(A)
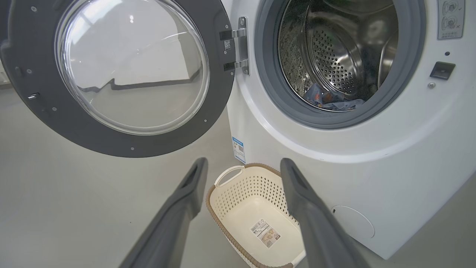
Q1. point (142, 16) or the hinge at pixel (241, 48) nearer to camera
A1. Point (142, 16)

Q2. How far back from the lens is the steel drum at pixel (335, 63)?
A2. 63.9 cm

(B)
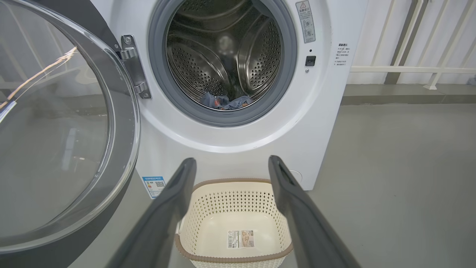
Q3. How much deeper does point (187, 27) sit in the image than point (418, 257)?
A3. 19.6 cm

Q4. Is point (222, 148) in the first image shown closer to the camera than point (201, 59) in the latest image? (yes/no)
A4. No

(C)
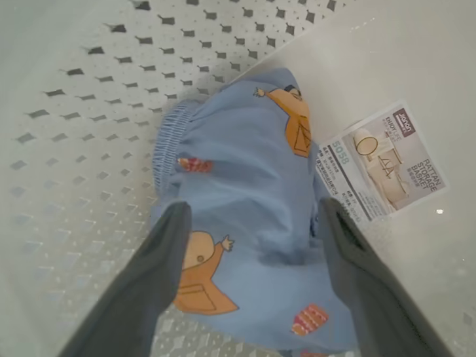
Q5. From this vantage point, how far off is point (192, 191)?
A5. 14.2 cm

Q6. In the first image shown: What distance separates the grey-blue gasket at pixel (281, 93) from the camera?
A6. 47.9 cm

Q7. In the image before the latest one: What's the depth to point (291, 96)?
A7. 44.8 cm

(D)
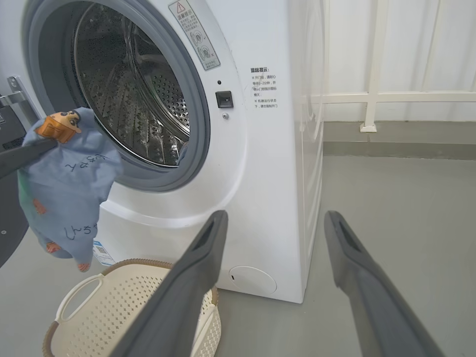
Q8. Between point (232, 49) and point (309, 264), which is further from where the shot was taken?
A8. Point (309, 264)

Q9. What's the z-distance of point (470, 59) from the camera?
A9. 78.0 cm

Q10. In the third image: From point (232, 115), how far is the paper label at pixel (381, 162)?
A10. 8.7 cm

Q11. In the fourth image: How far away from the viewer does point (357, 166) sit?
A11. 92.6 cm

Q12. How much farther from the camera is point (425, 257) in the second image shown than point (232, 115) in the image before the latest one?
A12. 29.7 cm

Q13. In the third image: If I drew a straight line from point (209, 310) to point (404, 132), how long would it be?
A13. 13.1 cm

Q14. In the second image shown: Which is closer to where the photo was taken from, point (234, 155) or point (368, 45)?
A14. Point (234, 155)

